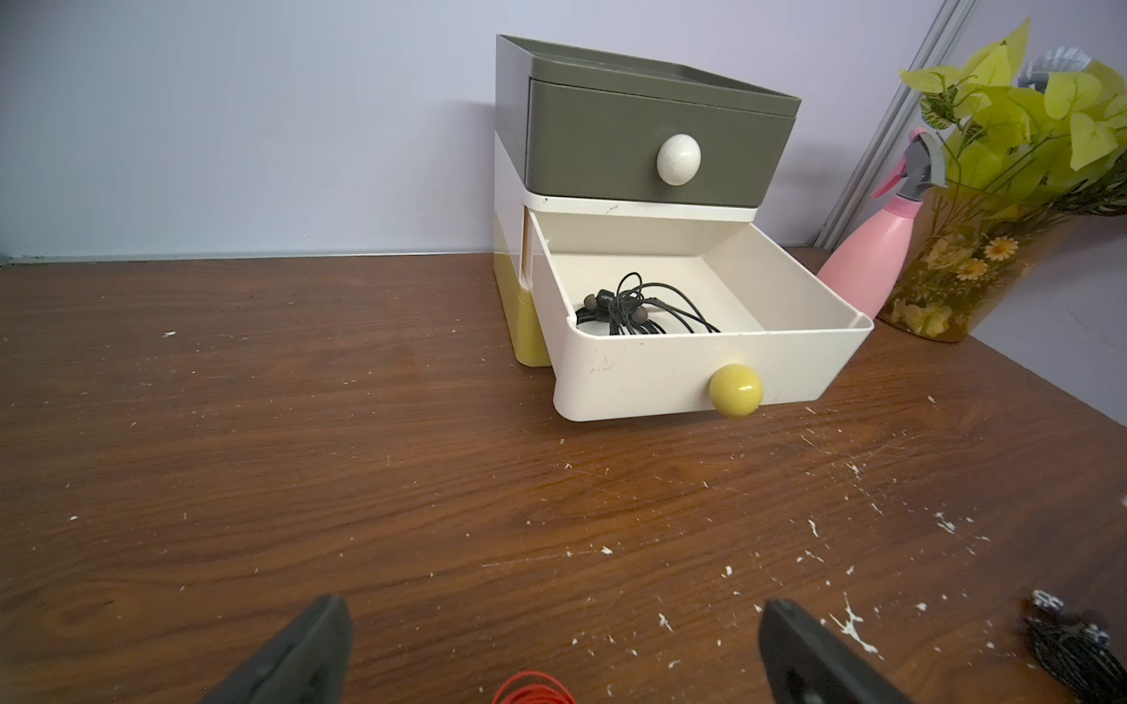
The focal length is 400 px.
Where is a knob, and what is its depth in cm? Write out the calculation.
Position in the image: (678, 155)
Edge pixels: (657, 159), (700, 159)
Size in pixels = 700 - 657 = 43 px
Actual size ≈ 2.9 cm
Distance = focal length * actual size / size in pixels = 400 * 2.9 / 43 = 27.0 cm
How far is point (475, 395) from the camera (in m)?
0.341
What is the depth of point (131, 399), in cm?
29.1
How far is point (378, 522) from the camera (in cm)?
24.7
